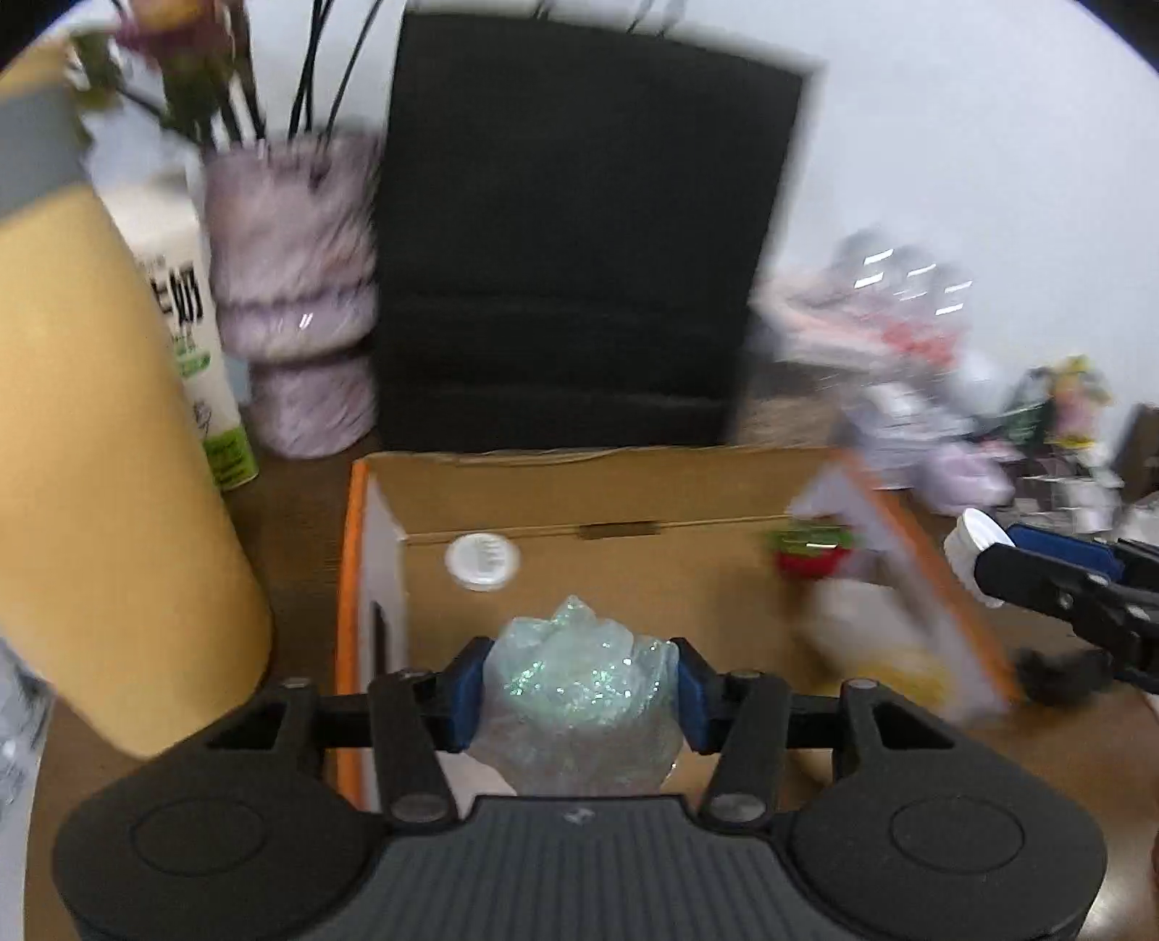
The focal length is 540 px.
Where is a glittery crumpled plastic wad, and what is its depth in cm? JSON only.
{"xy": [579, 695], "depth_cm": 12.0}
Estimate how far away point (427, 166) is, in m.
0.247
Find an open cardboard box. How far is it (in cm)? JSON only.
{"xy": [579, 492], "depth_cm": 32.6}
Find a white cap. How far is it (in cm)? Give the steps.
Position in the image: (482, 560)
Edges: (444, 562), (519, 562)
Size in the image = 519 - 444 = 75 px
Real size: about 4.5 cm
Depth = focal length * real size / size in the image = 540 * 4.5 / 75 = 32.4 cm
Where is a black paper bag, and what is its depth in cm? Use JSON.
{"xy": [579, 254], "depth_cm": 29.8}
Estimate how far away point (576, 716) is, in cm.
11.7
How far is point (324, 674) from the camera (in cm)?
25.3
